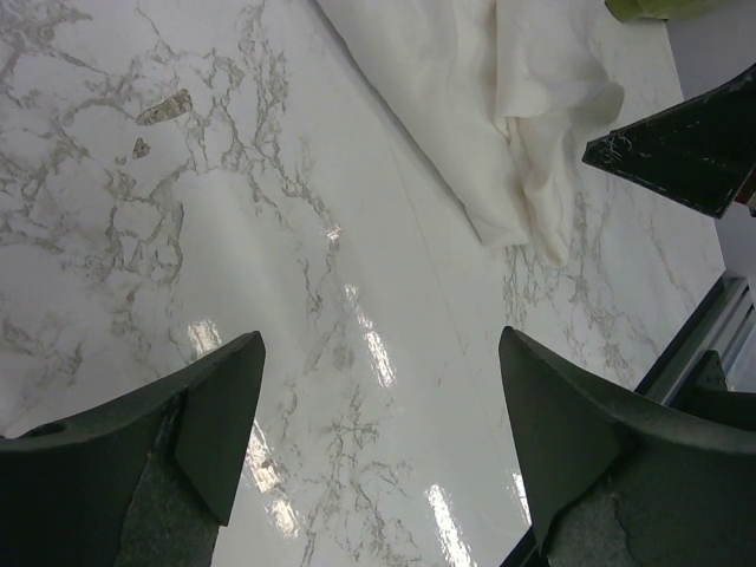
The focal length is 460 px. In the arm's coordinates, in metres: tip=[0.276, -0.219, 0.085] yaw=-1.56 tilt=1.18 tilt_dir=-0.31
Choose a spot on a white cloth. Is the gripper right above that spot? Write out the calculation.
White cloth: at (497, 85)
Where the gripper would land: (280, 353)
Error right in the picture ≈ 0.107 m
Error up in the picture ≈ 0.153 m
Picture right, in the arm's axes = (cos(yaw), sin(yaw)) = (cos(-1.56), sin(-1.56)) = (0.011, -1.000)
Picture up, in the arm's axes = (-sin(yaw), cos(yaw)) = (1.000, 0.011)
Move = error right × picture right + error up × picture up = 0.107 × (0.011, -1.000) + 0.153 × (1.000, 0.011) = (0.154, -0.105) m
New position = tip + move = (0.276, -0.219) + (0.154, -0.105) = (0.430, -0.324) m
Distance to move = √(0.154² + (-0.105)²) = 0.186 m
Lined up (within 0.02 m)? 0.186 ≥ 0.02, so no
